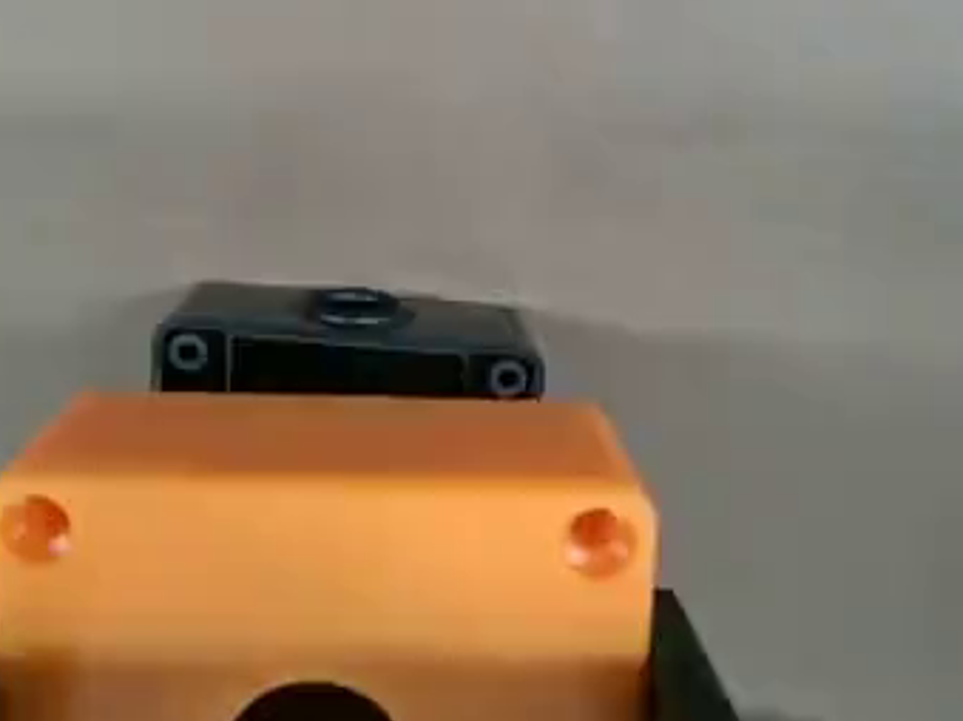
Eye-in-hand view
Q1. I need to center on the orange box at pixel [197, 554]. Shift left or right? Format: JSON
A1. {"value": "left"}

